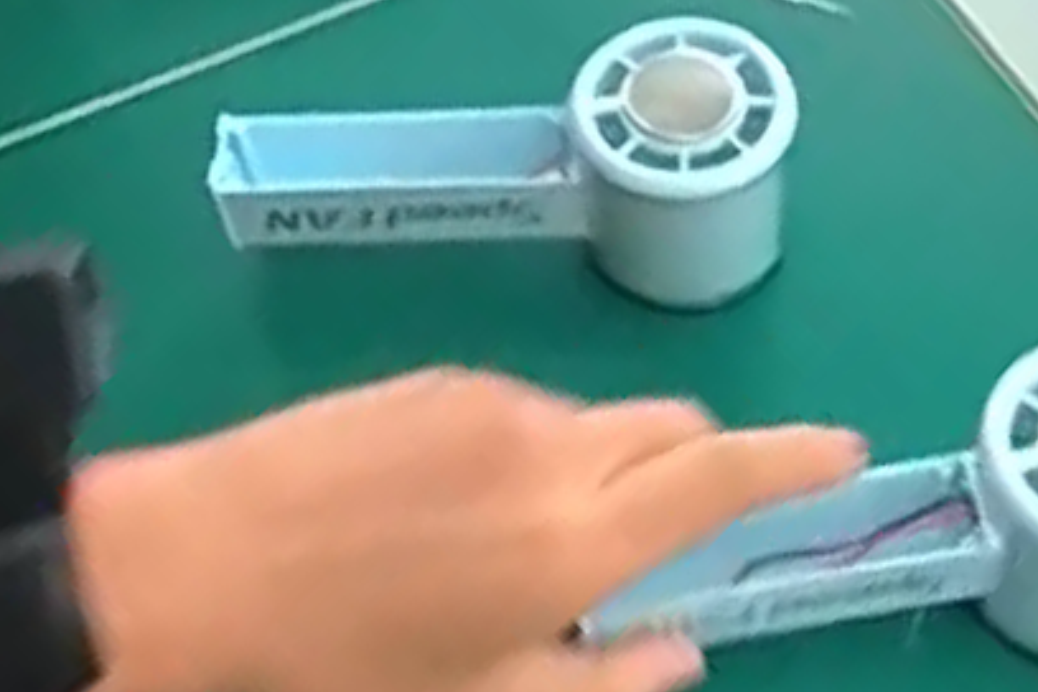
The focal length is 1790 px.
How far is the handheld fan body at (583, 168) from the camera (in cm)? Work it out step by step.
Endpoints: (215, 124), (783, 205)
Actual size ≈ 15.5 cm
Apparent size = √((783 − 215)² + (205 − 124)²) = 574 px
Distance = focal length × actual size ÷ apparent size = 1790 × 15.5 ÷ 574 = 48.3 cm
